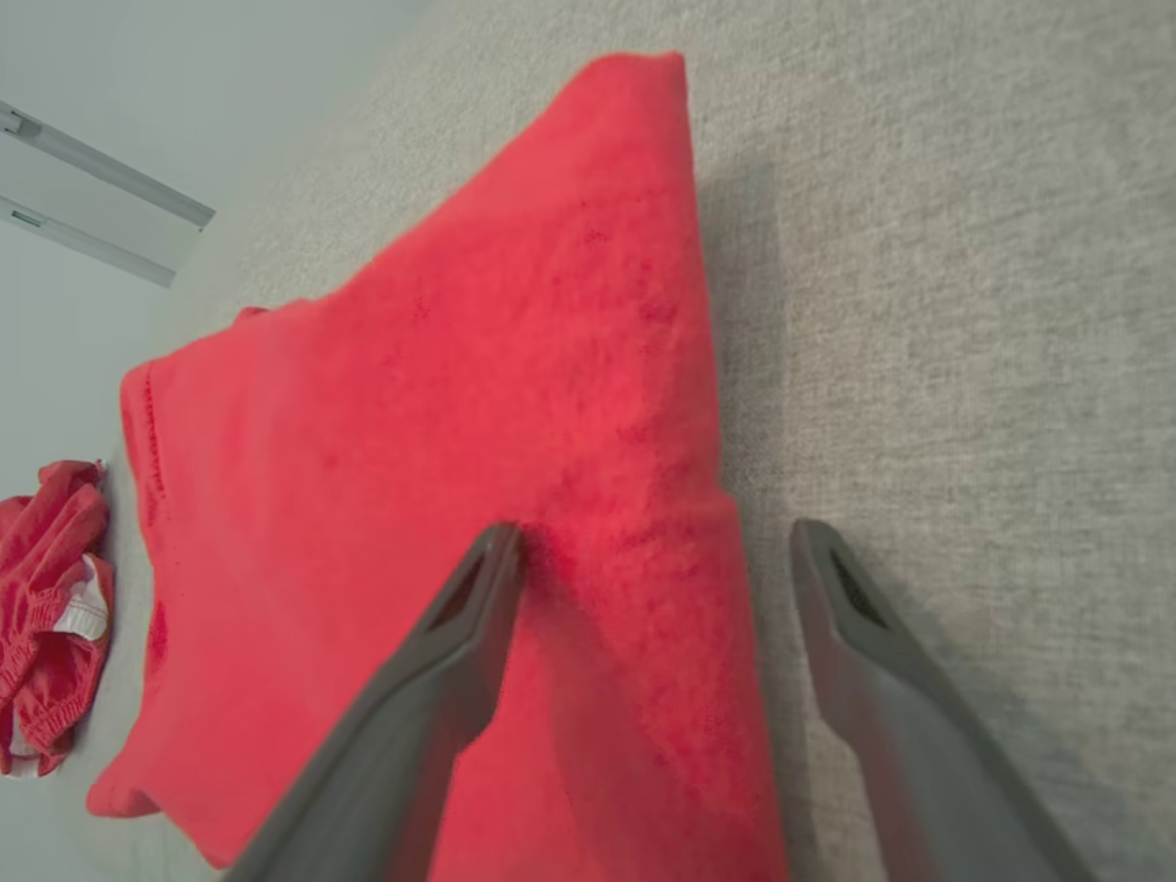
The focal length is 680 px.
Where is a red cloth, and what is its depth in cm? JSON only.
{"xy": [12, 546], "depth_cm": 41.1}
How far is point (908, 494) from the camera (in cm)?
10.5
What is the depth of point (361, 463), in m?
0.12
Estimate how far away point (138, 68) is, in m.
0.78
